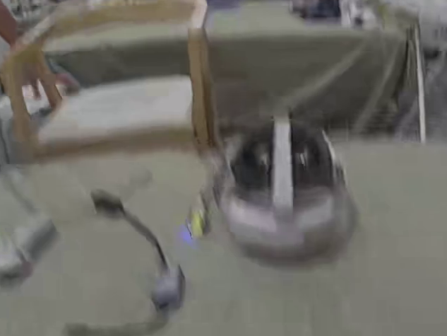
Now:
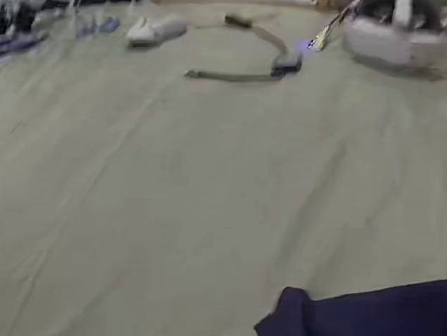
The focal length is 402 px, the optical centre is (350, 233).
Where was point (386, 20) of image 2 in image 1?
[267, 198]
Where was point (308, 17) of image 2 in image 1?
[186, 167]
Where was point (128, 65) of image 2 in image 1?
[2, 318]
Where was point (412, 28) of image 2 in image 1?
[296, 208]
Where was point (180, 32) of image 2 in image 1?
[50, 238]
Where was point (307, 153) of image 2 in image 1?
out of view
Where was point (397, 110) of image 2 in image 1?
out of view
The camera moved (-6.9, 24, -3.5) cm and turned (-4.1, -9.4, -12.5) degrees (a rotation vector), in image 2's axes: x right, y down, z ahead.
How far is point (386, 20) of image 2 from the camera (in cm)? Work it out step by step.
Match in image 1: (267, 198)
Lens distortion: too large to triangulate
Depth ~ 59.5 cm
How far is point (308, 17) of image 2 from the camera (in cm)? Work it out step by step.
Match in image 1: (186, 167)
Lens distortion: too large to triangulate
Depth ~ 78.3 cm
